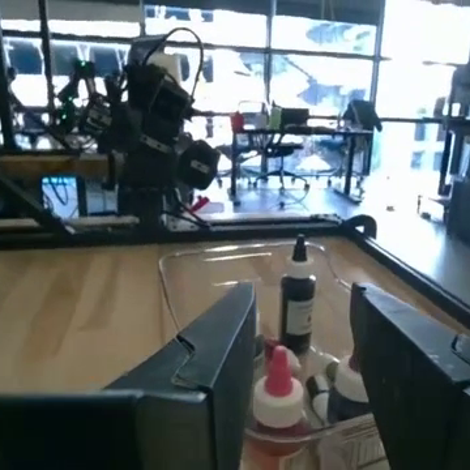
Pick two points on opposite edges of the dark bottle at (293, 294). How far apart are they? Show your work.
True span: about 3.2 cm
Edge pixels: (281, 294), (313, 295)
Apparent span = sqrt((313 - 281)^2 + (295 - 294)^2) = 32 px
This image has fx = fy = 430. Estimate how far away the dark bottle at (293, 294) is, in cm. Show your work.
Distance = focal length * true span / apparent span = 430 * 3.2 / 32 = 43.0 cm
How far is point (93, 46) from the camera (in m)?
3.69
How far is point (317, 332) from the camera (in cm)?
48.3
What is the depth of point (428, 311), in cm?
54.6
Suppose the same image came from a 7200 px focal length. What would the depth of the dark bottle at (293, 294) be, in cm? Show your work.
Distance = focal length * true span / apparent span = 7200 * 3.2 / 32 = 720.0 cm
